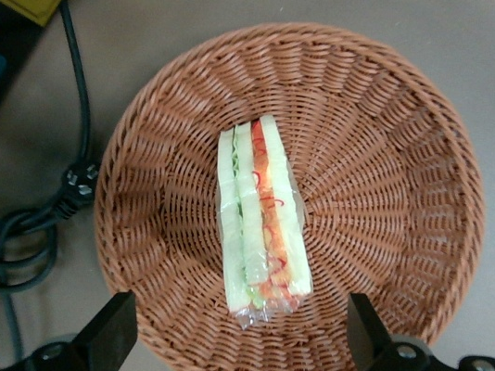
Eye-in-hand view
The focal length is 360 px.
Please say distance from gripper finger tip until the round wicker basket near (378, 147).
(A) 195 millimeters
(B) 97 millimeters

A

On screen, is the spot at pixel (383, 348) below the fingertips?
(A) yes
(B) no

A

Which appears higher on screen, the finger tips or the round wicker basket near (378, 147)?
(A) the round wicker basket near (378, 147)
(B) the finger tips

A

